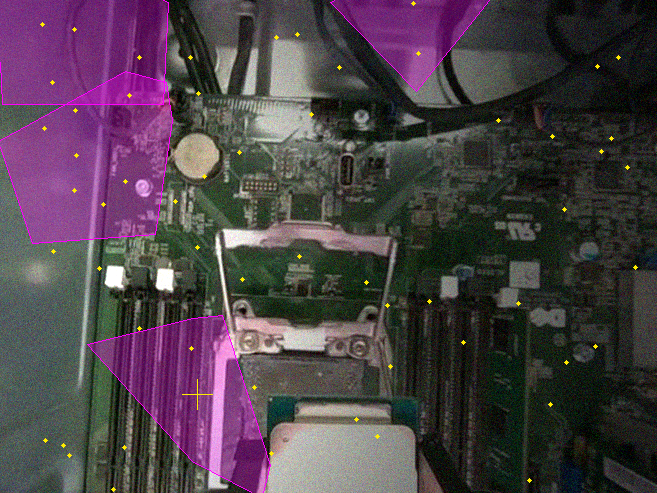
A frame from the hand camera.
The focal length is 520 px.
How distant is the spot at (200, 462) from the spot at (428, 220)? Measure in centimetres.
14 cm
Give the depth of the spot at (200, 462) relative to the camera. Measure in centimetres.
22 cm
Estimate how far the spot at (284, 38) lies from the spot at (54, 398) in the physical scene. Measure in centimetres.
19 cm
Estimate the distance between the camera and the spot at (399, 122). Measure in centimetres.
23 cm
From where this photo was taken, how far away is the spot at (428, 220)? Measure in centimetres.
23 cm
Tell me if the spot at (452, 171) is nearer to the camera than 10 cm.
no
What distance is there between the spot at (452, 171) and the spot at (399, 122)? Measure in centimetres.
3 cm
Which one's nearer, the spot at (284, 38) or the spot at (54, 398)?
the spot at (54, 398)
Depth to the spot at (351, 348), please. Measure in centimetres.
22 cm
